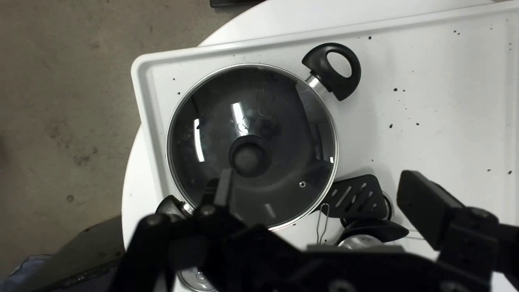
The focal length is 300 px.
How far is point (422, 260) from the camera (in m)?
0.09
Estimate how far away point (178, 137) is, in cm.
47.0
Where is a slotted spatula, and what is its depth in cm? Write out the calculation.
Position in the image: (361, 197)
Endpoints: (321, 207), (384, 194)
Size in pixels = √((384 − 321)² + (207 − 194)²) = 64 px
Real size ≈ 10.9 cm
Distance = focal length × real size ÷ size in pixels = 300 × 10.9 ÷ 64 = 51.1 cm
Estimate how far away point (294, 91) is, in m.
0.44
